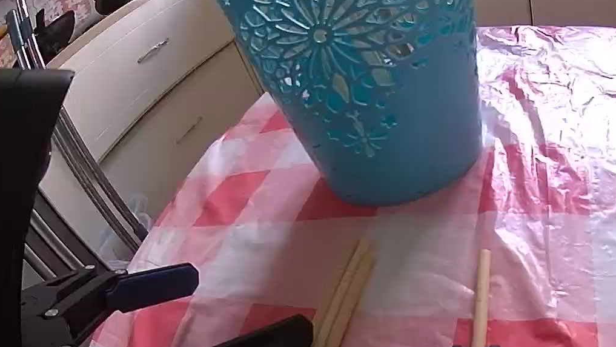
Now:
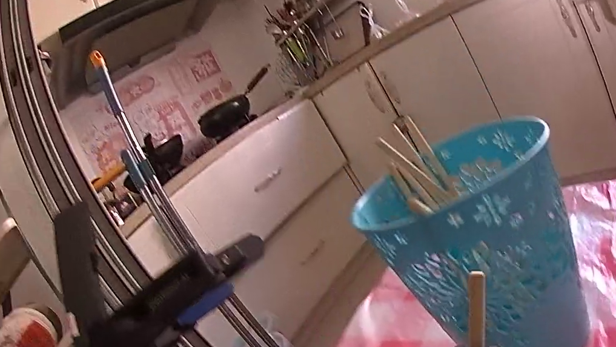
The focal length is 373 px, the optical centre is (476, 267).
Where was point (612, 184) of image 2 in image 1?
[522, 28]
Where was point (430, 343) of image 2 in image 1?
[279, 170]
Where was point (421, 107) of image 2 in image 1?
out of view
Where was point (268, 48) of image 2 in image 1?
out of view
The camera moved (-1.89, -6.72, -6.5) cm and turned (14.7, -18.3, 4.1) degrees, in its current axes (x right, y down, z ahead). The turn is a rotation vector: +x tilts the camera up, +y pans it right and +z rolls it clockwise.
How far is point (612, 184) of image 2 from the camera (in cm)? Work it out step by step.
Match in image 1: (522, 28)
Lens distortion: too large to triangulate
Depth by eye ~ 41.4 cm
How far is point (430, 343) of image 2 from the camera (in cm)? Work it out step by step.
Match in image 1: (279, 170)
Lens distortion: too large to triangulate
Depth by eye ~ 34.7 cm
